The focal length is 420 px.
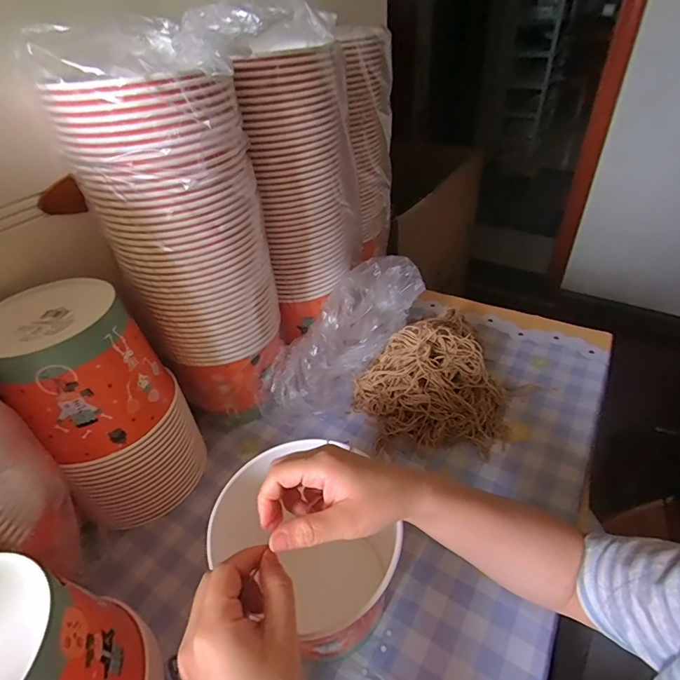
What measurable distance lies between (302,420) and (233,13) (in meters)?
0.452

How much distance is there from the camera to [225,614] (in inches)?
9.37

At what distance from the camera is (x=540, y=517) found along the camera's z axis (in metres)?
0.370

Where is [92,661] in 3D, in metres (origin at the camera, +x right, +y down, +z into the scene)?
(-0.178, 0.231, 0.303)

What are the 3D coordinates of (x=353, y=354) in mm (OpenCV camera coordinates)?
(20, 21, 620)

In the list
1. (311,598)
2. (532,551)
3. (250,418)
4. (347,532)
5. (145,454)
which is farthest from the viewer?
(250,418)

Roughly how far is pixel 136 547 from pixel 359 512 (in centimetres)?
34.6

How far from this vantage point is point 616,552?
0.343m

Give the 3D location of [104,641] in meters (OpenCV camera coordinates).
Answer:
(-0.180, 0.229, 0.322)

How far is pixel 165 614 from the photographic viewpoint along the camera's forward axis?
433 millimetres

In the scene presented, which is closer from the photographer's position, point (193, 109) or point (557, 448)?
point (193, 109)

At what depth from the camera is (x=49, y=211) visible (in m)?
0.452

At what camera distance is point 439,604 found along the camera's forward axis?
0.421 metres

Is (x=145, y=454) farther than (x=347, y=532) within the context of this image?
Yes

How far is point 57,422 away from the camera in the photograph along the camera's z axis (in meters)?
0.401

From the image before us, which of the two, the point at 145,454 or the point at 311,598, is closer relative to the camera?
the point at 311,598

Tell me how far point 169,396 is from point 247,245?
195mm

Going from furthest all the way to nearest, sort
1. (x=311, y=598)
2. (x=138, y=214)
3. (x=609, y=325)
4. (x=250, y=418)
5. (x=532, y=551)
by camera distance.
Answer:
(x=609, y=325) > (x=250, y=418) > (x=311, y=598) > (x=138, y=214) > (x=532, y=551)

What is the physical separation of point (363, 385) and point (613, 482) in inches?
77.82

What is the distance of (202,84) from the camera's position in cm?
36.5

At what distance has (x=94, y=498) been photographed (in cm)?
49.1

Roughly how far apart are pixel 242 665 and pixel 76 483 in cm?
35.8

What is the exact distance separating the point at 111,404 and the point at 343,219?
14.77 inches
